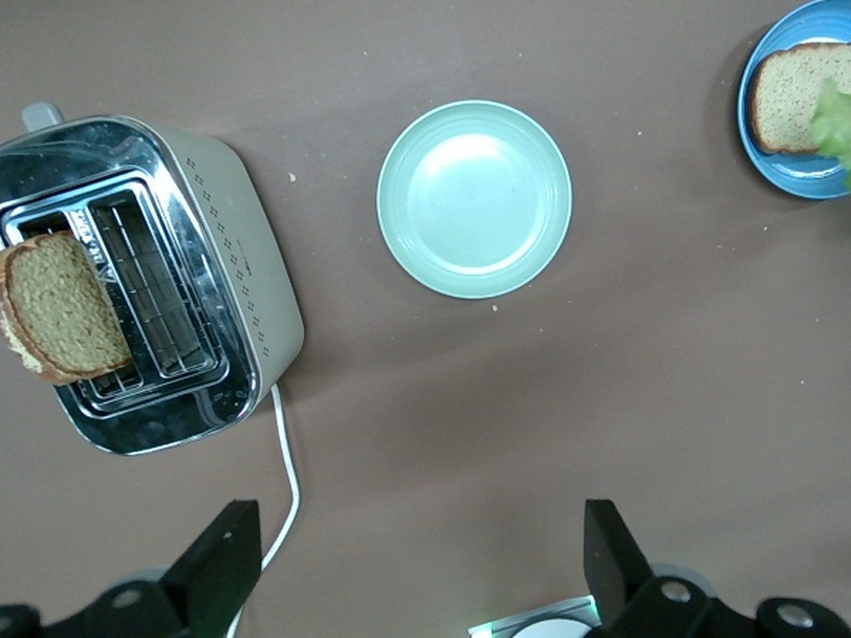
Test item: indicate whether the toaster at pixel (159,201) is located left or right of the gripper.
left
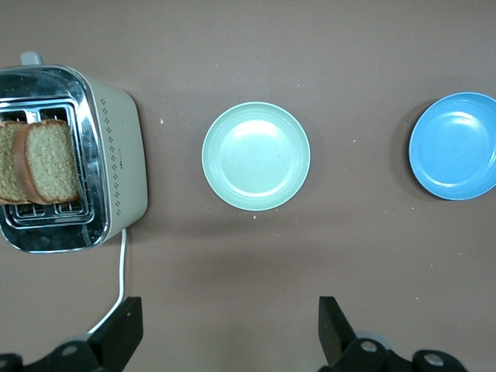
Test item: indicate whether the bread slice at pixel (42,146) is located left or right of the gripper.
left
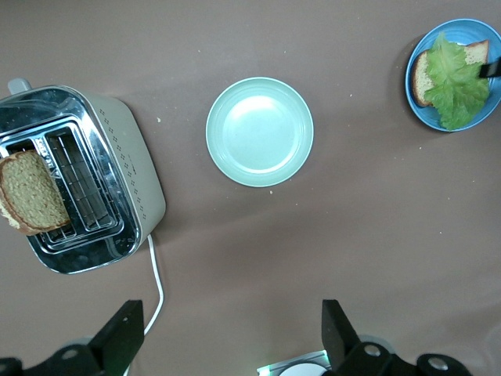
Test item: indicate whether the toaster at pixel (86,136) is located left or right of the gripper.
left
